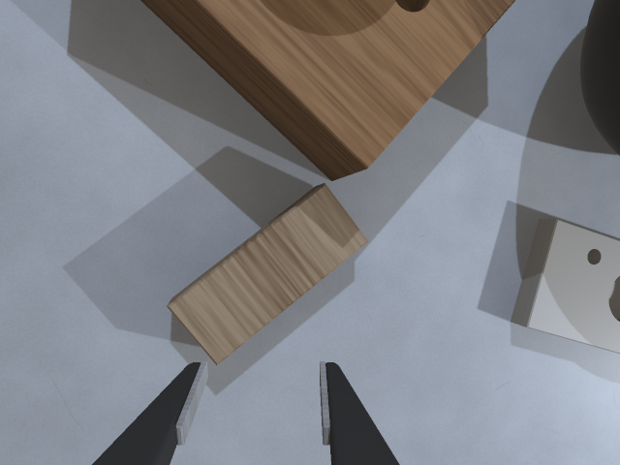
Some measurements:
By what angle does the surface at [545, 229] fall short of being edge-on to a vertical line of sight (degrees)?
0 degrees
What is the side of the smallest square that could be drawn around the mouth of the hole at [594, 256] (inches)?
0.3 in
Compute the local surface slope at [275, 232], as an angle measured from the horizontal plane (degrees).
1 degree
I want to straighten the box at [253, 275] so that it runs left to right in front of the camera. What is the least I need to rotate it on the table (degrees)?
38 degrees
